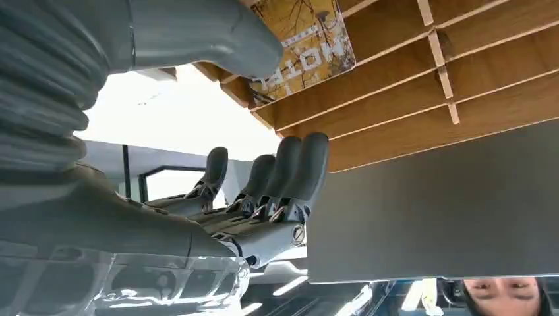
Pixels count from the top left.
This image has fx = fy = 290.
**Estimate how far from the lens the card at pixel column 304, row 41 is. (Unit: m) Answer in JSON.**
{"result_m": 0.130}

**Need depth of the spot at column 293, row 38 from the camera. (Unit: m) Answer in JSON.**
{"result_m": 0.131}

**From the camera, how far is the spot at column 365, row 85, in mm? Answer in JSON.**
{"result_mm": 163}

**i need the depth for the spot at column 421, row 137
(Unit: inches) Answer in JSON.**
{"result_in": 7.4}

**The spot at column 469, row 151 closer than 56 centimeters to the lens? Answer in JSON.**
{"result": true}

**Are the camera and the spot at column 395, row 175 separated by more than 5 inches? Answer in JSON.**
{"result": true}

